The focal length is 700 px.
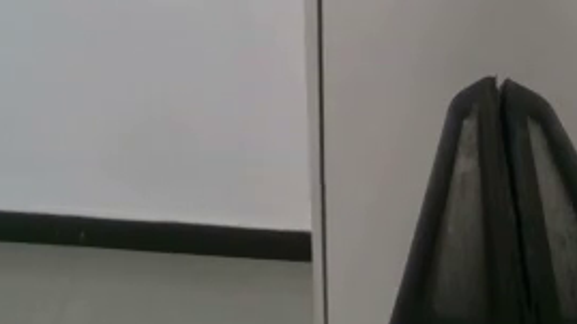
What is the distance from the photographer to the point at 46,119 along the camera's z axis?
40.61 inches

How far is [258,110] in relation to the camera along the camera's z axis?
959 mm

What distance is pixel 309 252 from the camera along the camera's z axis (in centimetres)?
115.6

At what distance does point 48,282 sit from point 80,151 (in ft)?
0.785

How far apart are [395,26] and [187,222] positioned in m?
0.722

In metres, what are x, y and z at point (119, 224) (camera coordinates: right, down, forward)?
(-0.250, 0.093, 1.167)

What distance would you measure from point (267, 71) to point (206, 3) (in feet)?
0.375

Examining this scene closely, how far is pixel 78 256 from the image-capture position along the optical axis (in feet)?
3.966

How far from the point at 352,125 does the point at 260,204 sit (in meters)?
0.556

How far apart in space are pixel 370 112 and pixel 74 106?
1.876 feet

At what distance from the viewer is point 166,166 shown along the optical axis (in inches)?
42.00

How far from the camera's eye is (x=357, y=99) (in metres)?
0.538

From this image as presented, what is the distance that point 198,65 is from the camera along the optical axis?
920 mm

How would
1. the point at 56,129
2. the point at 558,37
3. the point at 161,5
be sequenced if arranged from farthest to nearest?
the point at 56,129 → the point at 161,5 → the point at 558,37

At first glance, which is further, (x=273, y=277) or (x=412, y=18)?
(x=273, y=277)

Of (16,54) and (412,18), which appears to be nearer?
(412,18)

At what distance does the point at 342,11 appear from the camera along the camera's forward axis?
482 mm

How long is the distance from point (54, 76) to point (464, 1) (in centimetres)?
65.0

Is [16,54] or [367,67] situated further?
[16,54]

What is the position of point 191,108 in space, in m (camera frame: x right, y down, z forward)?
(-0.121, -0.072, 0.974)

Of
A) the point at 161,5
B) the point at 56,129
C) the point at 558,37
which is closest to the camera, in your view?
the point at 558,37

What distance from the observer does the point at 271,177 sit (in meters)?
1.051

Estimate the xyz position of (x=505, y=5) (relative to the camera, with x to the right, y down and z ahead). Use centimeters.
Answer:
(14.6, -10.7, 46.2)
